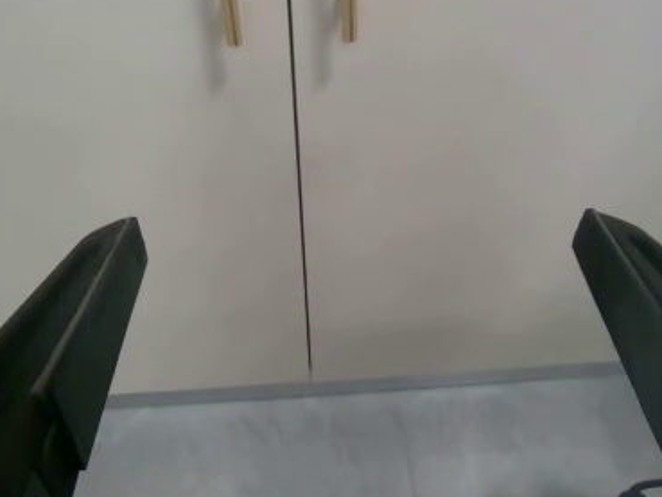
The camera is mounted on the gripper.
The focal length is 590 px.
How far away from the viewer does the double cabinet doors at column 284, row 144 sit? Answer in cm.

approximately 46.9 centimetres

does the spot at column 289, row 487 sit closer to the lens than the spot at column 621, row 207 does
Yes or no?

no

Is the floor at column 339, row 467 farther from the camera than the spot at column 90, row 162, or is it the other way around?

the floor at column 339, row 467

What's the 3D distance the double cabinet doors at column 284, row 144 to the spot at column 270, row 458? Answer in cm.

approximately 43.0 centimetres

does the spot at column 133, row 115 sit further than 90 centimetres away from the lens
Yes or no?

no

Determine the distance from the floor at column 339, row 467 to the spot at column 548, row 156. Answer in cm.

approximately 44.5 centimetres

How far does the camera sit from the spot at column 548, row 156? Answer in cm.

approximately 50.5 centimetres

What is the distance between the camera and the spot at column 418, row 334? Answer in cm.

approximately 65.4 centimetres

